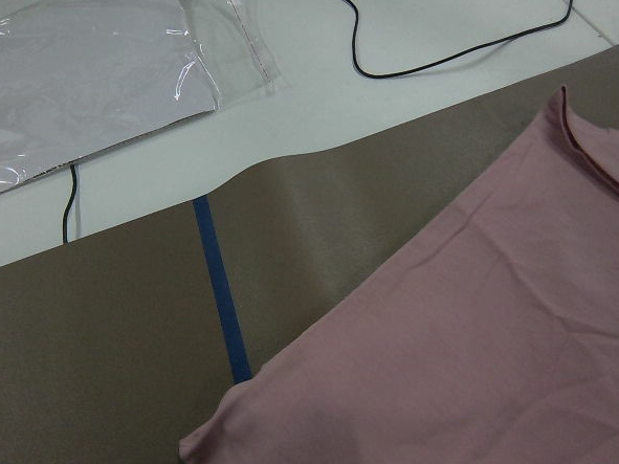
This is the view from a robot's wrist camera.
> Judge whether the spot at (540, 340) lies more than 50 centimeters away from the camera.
No
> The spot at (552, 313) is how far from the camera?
25.1 centimeters
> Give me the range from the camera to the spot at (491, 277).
26.6 centimeters
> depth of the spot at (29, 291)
31.1 centimeters
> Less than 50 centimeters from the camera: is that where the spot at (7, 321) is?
Yes
